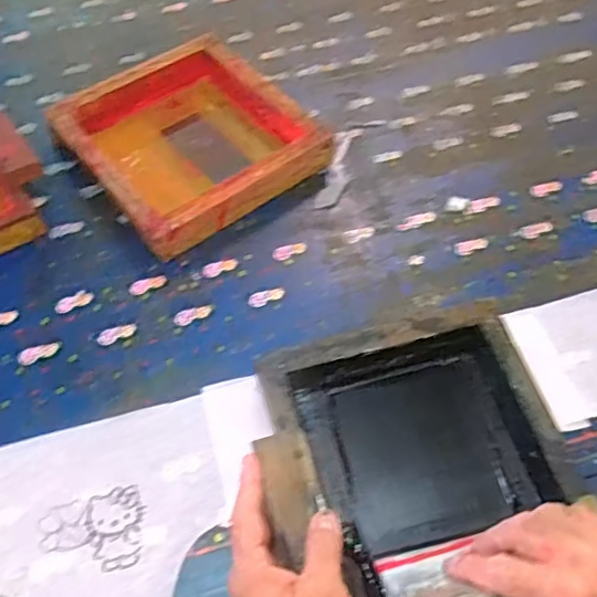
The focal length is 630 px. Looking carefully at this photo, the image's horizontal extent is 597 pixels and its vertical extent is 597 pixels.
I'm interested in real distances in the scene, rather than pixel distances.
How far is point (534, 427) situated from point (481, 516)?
86 mm

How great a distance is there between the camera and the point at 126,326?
2.069 feet

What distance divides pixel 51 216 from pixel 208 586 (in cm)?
44.6

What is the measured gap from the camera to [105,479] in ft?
1.78

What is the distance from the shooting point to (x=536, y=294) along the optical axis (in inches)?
25.22

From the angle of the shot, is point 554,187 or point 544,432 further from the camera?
point 554,187

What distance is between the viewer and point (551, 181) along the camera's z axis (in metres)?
0.72

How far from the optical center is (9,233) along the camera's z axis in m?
0.68

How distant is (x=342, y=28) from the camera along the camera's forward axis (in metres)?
0.90

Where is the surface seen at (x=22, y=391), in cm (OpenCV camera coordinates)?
(-26.2, 8.9, 59.5)

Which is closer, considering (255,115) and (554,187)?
(554,187)

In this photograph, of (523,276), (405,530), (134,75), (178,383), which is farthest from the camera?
(134,75)

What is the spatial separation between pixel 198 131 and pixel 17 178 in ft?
0.73

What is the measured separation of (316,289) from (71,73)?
1.636 ft

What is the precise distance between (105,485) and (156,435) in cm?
5.9

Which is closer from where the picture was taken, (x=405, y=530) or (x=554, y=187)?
(x=405, y=530)

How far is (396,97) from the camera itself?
0.82 meters

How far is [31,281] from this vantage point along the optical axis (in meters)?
0.67

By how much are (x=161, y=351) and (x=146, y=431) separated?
0.08m

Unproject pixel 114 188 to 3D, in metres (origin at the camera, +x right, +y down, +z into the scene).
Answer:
(-0.201, -0.120, 0.684)

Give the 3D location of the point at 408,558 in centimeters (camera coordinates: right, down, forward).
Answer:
(8.4, 19.8, 47.8)

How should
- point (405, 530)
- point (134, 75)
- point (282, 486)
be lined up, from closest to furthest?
point (282, 486) < point (405, 530) < point (134, 75)

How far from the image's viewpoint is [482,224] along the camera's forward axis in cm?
69.2
